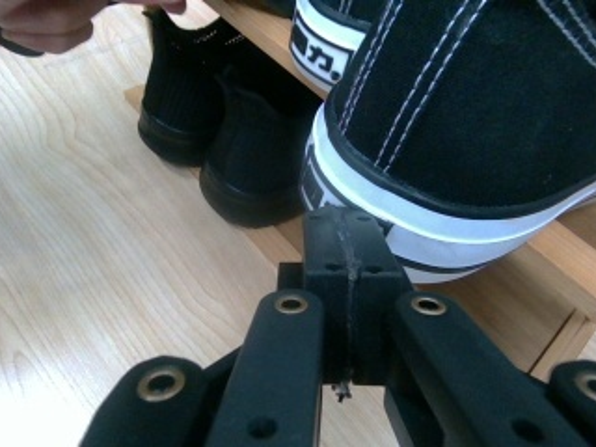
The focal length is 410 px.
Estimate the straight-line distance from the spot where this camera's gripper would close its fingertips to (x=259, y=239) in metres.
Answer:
0.24

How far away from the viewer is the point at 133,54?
1.541 feet

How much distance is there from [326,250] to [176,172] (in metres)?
0.32

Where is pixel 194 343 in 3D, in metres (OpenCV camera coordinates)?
(-0.076, 0.088, 0.296)

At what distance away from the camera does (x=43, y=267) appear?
312mm

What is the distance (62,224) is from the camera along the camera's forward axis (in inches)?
13.17

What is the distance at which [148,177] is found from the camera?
373mm

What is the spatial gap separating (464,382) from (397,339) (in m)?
0.02

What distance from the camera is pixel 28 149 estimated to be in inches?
14.65

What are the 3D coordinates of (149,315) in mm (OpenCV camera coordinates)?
(-111, 69, 303)

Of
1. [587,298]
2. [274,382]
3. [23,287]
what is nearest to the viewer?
[274,382]

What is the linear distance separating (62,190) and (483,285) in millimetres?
378

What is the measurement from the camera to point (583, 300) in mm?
139

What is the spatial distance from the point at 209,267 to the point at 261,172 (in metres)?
0.09

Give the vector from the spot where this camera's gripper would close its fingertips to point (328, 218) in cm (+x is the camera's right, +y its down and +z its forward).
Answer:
(0.0, -0.8, -0.2)

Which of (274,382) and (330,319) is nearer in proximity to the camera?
(274,382)

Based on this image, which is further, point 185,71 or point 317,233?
point 185,71

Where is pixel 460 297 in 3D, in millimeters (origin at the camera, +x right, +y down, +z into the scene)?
(139, 63, 344)

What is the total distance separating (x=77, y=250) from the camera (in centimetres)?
32.4

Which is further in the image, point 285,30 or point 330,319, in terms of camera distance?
point 285,30

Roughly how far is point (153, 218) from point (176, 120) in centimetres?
8.6

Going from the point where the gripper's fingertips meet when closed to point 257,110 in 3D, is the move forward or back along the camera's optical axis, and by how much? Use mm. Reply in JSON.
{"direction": "forward", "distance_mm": 159}

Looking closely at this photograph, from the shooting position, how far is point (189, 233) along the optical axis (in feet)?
1.14

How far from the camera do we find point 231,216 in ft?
1.09

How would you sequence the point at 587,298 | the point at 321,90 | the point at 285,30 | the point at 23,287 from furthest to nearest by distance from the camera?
the point at 23,287 → the point at 285,30 → the point at 321,90 → the point at 587,298

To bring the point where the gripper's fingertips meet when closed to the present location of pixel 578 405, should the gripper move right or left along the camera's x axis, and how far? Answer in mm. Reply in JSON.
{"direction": "right", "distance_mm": 29}

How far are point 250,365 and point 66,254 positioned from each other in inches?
12.49
